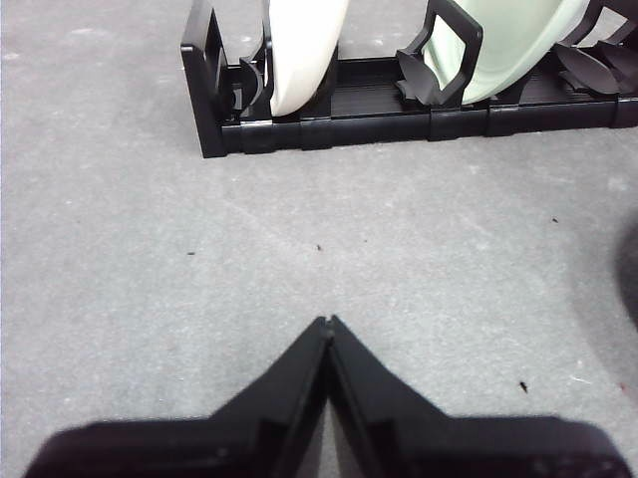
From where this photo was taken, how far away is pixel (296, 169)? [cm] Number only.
31.7
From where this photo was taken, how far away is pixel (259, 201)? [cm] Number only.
29.1
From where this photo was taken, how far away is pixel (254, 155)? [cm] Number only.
32.9
